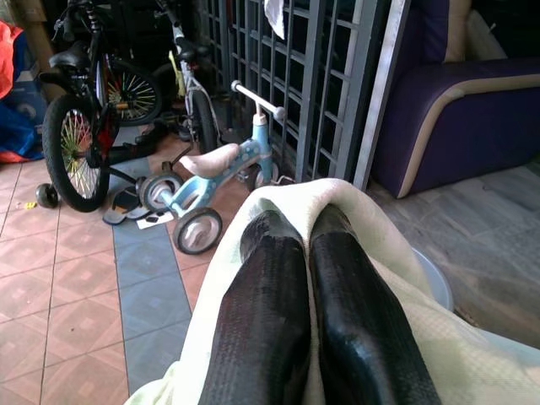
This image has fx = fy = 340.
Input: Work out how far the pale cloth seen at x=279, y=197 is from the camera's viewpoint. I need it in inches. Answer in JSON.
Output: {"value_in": 3.6}
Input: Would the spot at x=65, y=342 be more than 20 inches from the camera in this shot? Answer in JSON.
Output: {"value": true}
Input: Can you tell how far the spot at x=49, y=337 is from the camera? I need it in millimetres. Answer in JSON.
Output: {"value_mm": 932}
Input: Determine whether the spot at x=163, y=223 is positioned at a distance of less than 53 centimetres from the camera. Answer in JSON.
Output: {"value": false}
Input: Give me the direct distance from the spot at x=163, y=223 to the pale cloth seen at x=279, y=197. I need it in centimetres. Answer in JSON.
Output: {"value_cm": 127.1}
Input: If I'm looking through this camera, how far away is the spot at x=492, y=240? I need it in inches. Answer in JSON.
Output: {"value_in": 47.8}
